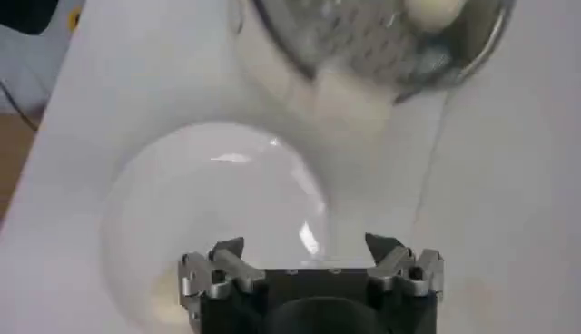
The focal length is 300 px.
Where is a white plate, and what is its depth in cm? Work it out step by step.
Pixel: (219, 183)
Edges: (104, 273), (303, 164)
Size in the image = sqrt((303 - 104)**2 + (273 - 164)**2) = 227 px
Physical size ~ 29.9 cm
Depth = focal length * physical size / size in the image = 300 * 29.9 / 227 = 39.5 cm
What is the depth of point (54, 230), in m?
0.358
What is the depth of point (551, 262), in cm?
35.2
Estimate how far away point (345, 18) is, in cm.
32.9
